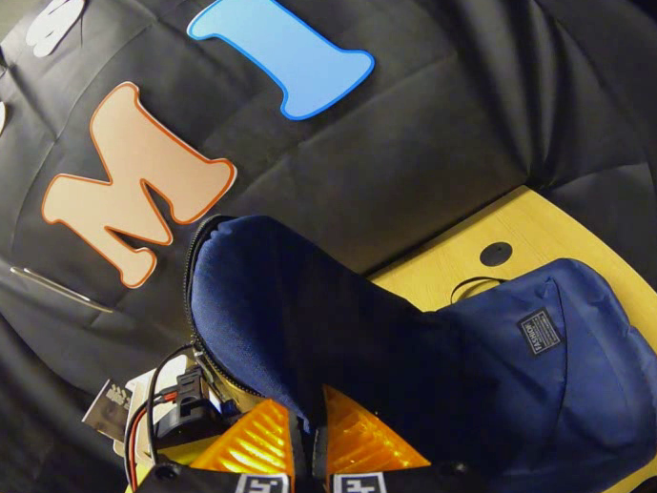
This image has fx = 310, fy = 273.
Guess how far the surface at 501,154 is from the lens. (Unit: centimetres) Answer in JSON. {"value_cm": 44.1}
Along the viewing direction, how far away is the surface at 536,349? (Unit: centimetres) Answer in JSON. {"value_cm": 22.8}
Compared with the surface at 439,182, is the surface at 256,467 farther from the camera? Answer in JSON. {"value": false}
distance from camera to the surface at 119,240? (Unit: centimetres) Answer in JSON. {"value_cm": 50.0}
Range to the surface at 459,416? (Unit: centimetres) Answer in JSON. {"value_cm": 21.4}
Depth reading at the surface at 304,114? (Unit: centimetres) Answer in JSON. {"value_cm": 40.6}
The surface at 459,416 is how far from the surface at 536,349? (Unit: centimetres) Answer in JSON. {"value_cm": 10.3}
